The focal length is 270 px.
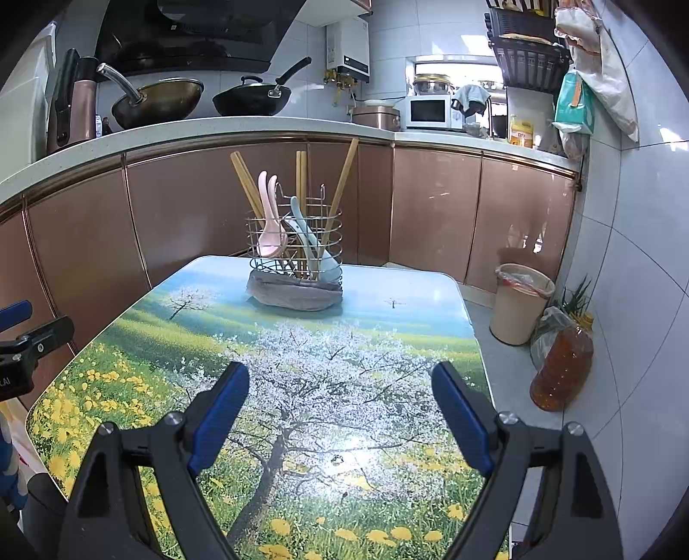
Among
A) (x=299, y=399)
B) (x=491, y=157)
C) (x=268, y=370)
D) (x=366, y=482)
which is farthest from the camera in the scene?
(x=491, y=157)

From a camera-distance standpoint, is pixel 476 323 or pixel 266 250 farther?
pixel 476 323

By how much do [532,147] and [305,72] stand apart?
4.681 ft

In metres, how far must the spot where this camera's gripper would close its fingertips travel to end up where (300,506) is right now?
0.139

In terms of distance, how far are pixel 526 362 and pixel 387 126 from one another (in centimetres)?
152.5

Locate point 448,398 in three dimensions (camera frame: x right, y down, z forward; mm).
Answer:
(43, 43, 93)

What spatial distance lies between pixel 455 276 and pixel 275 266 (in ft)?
3.626

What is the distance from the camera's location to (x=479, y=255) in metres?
1.131

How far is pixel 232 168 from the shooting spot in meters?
0.598

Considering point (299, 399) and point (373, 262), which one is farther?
point (373, 262)

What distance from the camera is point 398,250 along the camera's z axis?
55.95 inches

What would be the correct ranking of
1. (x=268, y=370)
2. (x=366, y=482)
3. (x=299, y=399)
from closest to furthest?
(x=366, y=482)
(x=299, y=399)
(x=268, y=370)

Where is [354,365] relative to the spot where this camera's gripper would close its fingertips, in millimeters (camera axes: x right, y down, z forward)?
(14, 50, 170)

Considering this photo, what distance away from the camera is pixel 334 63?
122.5 centimetres

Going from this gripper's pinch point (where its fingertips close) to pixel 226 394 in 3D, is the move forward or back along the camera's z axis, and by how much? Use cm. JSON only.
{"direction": "back", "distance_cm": 4.1}

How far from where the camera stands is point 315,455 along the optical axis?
19.8cm

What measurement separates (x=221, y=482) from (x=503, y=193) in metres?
1.270

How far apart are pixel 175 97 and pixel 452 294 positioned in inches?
35.49

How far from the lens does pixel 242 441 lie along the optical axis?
20.5 cm

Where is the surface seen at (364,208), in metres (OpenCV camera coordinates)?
(0.106, -0.362, 1.138)

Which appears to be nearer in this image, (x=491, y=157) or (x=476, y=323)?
(x=491, y=157)

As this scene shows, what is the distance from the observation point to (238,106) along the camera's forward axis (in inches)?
29.84

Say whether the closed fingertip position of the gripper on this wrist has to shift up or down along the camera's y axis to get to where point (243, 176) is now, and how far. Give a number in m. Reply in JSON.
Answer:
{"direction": "up", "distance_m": 0.212}

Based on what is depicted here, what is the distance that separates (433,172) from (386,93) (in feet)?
3.087

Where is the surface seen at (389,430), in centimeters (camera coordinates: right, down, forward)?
(4.5, 13.1, 22.0)

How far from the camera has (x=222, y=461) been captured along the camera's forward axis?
18.3cm

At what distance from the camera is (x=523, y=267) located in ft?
3.189
